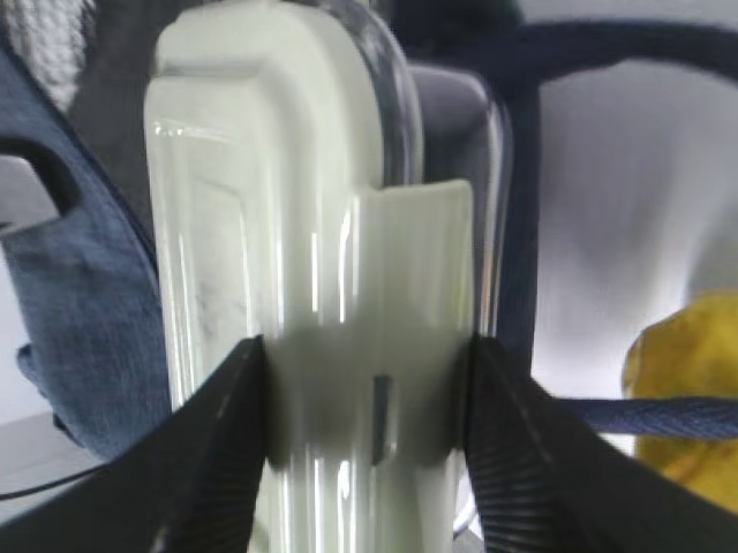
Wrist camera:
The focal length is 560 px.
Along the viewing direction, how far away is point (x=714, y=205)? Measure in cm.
20cm
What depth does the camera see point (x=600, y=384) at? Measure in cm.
26cm
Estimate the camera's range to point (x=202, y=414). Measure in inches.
3in
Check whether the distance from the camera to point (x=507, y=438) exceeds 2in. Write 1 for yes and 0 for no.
1
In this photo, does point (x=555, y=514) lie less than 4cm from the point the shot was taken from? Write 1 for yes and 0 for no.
0
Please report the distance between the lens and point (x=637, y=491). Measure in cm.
7cm
